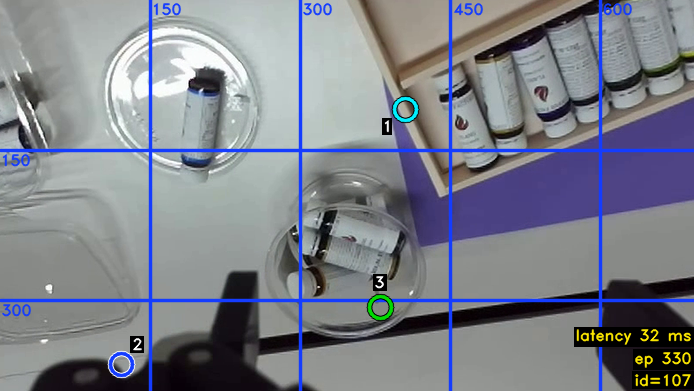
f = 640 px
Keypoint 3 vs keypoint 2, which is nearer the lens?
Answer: Keypoint 3 is nearer.
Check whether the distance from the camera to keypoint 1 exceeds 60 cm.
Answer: no
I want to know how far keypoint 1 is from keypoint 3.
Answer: approx 16.8 cm
